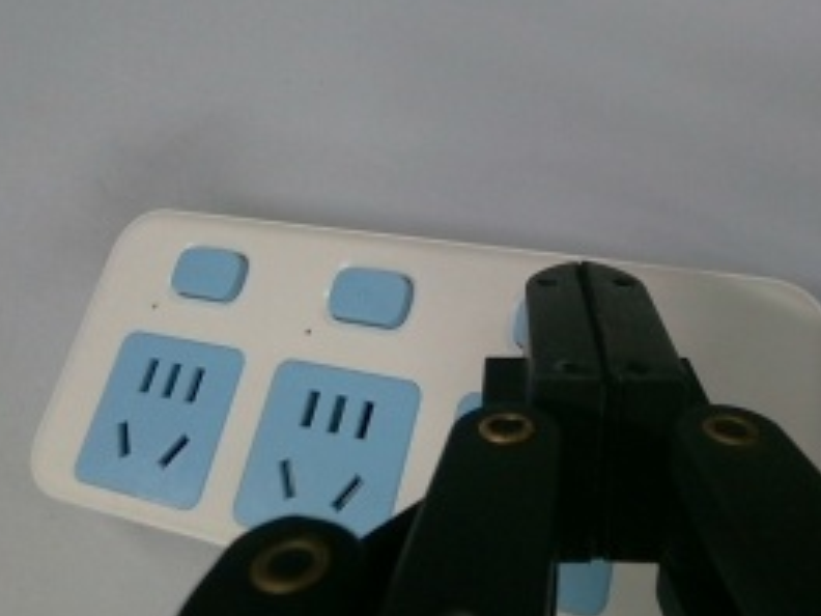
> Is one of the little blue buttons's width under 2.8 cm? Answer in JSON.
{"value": true}
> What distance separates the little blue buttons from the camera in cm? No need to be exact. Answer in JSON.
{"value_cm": 14}
